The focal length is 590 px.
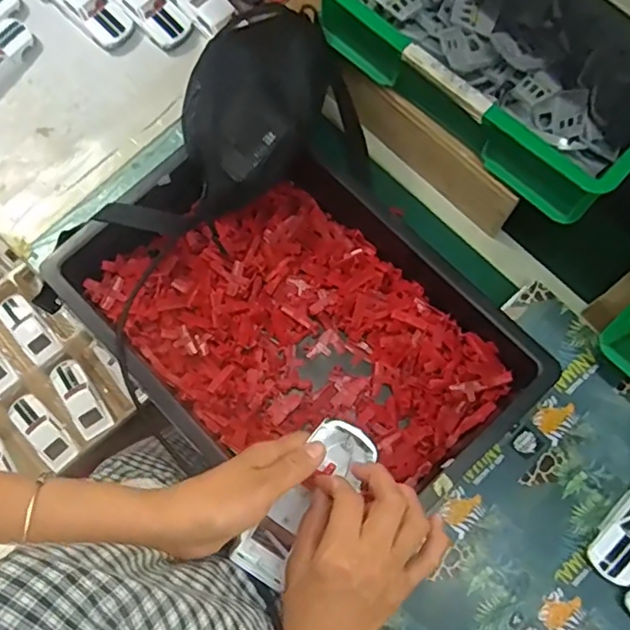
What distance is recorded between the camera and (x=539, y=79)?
593 millimetres

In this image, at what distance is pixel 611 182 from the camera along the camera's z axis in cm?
57.0

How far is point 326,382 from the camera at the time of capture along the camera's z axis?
2.169 feet

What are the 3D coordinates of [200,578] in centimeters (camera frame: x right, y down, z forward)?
(-7.3, 16.6, 35.6)

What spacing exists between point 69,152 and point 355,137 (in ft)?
1.19

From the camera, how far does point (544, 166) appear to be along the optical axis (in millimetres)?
599

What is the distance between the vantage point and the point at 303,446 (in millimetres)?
413

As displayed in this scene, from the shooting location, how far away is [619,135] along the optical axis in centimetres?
61.0

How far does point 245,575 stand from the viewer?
1.370ft

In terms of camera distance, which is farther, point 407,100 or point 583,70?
point 407,100

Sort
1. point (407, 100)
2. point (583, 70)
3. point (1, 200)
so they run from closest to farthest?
point (583, 70) → point (407, 100) → point (1, 200)

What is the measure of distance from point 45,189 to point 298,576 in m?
0.60

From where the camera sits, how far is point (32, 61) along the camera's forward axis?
2.590ft

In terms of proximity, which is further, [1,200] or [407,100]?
[1,200]

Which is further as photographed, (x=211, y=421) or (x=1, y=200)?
(x=1, y=200)

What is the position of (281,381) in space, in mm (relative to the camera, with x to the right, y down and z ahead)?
(-38, 76, 660)

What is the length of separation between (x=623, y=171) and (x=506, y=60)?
14.8 centimetres

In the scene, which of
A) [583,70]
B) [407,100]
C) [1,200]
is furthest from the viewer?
[1,200]

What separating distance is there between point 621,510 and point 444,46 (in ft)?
1.62

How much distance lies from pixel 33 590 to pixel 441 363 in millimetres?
497

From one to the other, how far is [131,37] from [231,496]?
26.11 inches

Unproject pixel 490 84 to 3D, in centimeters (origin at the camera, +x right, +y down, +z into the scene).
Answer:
(16.7, -21.8, 60.7)

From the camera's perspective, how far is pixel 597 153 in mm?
608
